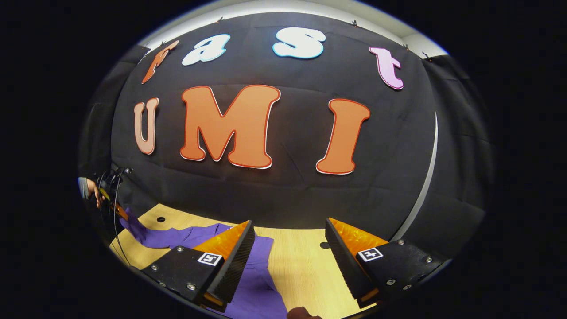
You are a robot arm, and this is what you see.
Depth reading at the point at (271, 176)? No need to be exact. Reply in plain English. The camera is separated from the point at (271, 176) by 49cm.
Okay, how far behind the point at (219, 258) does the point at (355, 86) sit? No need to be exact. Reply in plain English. Taking the point at (219, 258) as the reference, the point at (355, 86) is farther away by 31cm.
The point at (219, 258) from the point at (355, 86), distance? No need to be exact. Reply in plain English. The point at (355, 86) lies at a distance from the point at (219, 258) of about 56cm.
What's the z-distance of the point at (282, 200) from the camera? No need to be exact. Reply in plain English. Looking through the camera, the point at (282, 200) is about 55cm away.
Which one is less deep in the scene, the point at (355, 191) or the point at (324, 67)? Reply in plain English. Comparing how far the point at (355, 191) and the point at (324, 67) are from the camera, the nearer is the point at (324, 67).
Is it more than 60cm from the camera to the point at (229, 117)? No
